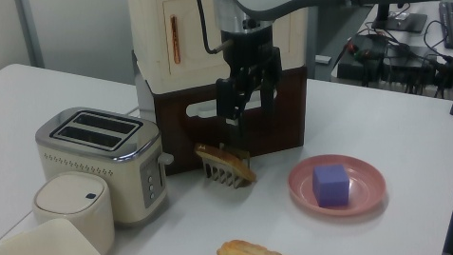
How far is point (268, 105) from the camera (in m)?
0.946
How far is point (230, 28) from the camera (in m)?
0.806
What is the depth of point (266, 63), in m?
0.890
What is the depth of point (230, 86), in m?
0.825
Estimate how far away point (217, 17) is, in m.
0.818
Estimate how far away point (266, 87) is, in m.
0.932
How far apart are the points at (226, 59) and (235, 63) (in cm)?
1.8
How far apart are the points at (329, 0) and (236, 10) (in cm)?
17.8
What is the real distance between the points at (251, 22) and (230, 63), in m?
0.081
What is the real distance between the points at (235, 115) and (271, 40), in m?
0.121
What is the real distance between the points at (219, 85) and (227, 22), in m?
0.091
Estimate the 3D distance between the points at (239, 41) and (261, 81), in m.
0.100
